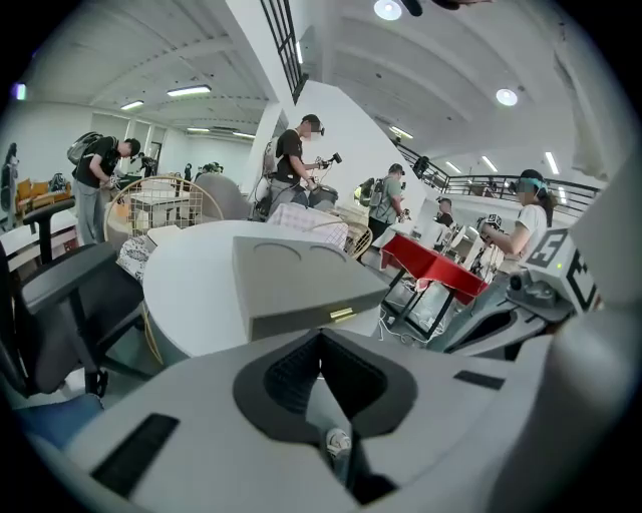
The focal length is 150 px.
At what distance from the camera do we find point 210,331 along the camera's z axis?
134mm

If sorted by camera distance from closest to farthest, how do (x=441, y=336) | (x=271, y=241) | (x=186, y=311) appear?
(x=186, y=311)
(x=271, y=241)
(x=441, y=336)

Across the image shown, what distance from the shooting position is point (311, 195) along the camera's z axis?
2852mm

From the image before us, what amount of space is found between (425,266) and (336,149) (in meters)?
3.379

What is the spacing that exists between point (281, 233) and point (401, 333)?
1.429 m

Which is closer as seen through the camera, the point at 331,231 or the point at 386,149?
the point at 331,231

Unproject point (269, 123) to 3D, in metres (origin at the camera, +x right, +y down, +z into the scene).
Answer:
(-0.939, -2.471, 2.227)

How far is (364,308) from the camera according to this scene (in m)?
0.247

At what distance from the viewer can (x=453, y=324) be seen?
71.7cm

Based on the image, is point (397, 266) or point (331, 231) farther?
point (397, 266)

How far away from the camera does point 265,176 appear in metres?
1.415

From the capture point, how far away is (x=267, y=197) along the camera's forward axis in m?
1.531

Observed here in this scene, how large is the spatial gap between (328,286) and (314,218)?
3.679ft

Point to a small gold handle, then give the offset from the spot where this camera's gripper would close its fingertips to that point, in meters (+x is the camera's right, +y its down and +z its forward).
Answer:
[342, 314], offset (0.023, 0.026, 0.086)

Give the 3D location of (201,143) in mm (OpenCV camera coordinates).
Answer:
(-4786, -4532, 4342)

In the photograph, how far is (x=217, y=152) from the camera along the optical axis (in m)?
4.592

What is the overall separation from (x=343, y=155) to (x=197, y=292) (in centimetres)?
386.7

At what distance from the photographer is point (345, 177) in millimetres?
3305
